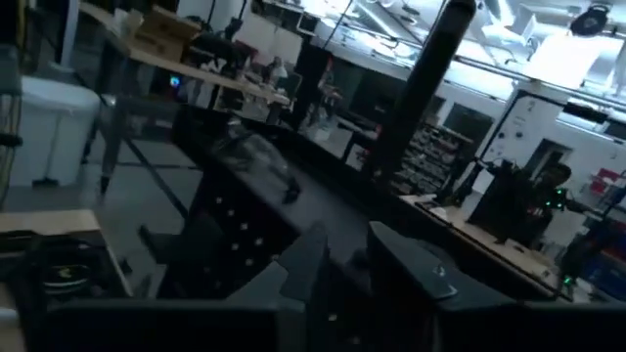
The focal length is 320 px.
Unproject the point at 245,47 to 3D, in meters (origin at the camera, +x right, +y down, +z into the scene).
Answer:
(-0.491, -0.928, 2.245)

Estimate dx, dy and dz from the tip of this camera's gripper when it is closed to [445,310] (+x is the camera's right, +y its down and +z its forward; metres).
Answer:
(0.013, 0.005, -0.054)

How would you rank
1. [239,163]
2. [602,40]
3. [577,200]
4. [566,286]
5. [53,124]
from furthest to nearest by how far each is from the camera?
[602,40], [577,200], [566,286], [53,124], [239,163]

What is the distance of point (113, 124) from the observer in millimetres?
1949

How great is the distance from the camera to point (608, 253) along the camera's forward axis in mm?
2628

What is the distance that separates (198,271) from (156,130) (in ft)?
6.613

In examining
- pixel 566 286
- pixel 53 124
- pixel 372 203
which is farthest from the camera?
pixel 566 286

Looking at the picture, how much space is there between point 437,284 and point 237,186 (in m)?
0.353

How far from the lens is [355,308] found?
29.5 centimetres

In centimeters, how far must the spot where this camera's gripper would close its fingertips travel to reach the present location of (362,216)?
32.8

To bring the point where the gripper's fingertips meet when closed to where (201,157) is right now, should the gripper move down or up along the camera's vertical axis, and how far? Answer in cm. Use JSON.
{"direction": "up", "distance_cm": 4.5}

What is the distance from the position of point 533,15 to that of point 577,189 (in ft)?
7.954

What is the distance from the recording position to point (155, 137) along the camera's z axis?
2.213 m

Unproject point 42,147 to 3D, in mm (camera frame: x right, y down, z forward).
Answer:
(-1579, -176, 1811)

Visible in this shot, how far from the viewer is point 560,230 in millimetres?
2846

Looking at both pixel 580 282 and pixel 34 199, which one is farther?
pixel 580 282

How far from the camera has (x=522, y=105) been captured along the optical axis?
348.0cm

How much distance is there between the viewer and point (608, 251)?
2.631m

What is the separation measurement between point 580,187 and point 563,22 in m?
2.278

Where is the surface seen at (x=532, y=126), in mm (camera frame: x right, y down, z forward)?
(2348, -549, 3377)

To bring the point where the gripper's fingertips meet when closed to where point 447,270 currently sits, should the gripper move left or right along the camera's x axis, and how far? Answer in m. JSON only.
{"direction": "right", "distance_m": 0.018}

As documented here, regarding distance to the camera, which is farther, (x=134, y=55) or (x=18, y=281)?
(x=134, y=55)

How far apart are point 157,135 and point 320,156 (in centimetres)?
205.2

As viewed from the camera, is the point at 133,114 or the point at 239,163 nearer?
the point at 239,163

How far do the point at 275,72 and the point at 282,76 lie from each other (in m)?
0.111

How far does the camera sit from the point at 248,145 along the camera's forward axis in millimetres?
399

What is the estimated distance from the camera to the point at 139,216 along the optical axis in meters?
2.120
